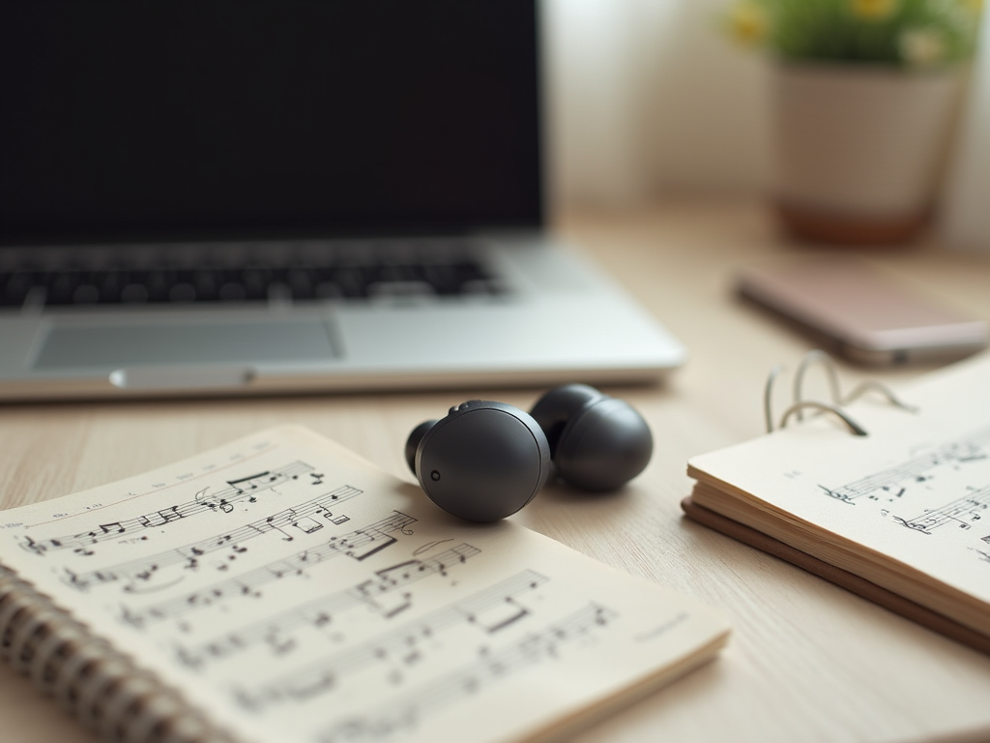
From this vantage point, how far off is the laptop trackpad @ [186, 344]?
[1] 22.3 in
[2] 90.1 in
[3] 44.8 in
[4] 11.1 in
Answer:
1
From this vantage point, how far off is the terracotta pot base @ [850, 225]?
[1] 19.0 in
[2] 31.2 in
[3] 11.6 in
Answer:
2
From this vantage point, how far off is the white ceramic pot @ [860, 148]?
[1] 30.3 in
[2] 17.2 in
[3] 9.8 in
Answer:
1
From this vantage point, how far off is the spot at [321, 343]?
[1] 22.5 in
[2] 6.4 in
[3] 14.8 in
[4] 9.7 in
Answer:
1
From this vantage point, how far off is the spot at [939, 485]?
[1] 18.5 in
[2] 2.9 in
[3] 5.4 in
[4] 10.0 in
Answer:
1
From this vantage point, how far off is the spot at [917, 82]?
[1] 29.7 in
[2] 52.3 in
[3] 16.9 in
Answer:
1
